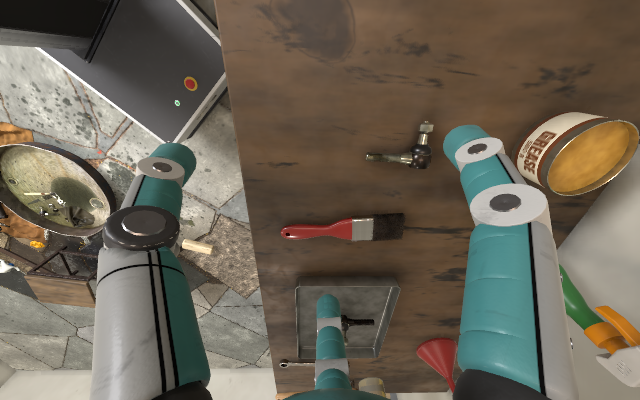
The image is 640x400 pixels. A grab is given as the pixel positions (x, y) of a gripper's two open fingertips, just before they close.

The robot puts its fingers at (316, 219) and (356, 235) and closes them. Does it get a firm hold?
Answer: No

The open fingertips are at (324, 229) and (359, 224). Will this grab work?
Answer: No

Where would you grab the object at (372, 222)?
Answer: [[341, 212], [341, 240]]

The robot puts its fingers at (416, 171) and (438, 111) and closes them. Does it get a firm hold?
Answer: Yes

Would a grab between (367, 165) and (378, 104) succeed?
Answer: No

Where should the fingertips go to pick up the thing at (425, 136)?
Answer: [[393, 167], [396, 145]]

